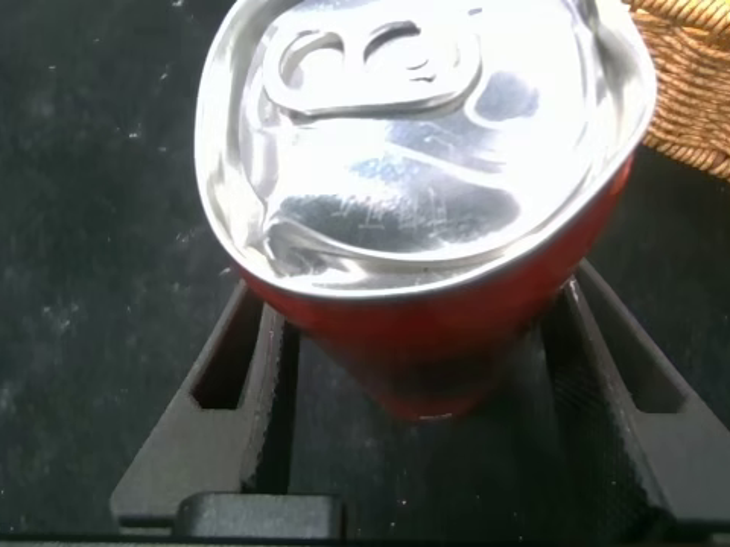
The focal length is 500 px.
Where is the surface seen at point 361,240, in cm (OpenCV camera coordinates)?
(0.0, -0.5, 7.7)

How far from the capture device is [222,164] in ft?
0.29

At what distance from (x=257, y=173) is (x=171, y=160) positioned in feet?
0.59

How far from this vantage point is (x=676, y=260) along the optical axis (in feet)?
0.62

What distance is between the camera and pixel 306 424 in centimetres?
18.8

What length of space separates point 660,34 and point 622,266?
0.08m

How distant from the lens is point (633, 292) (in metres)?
0.19

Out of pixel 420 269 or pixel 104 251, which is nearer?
pixel 420 269

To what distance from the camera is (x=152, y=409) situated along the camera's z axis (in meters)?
0.20

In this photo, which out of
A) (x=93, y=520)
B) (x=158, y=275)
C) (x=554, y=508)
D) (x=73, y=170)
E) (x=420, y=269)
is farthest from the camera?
(x=73, y=170)

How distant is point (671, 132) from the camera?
0.644ft

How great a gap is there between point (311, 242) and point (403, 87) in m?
0.03

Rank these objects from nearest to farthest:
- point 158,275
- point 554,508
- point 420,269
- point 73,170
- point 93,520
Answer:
point 420,269 → point 554,508 → point 93,520 → point 158,275 → point 73,170

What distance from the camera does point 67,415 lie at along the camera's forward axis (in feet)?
0.67

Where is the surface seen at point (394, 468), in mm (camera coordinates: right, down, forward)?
(11, 70, 177)

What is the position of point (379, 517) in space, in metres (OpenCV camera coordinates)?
(0.005, 0.086, 0.172)

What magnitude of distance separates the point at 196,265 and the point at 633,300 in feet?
0.59

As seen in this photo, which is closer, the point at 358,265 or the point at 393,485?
the point at 358,265

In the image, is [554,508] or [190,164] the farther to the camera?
[190,164]

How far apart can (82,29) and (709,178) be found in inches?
13.19

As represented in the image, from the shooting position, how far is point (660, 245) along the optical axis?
191 millimetres

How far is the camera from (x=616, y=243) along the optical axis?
19.4 centimetres

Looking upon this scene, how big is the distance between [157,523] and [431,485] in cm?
11.8
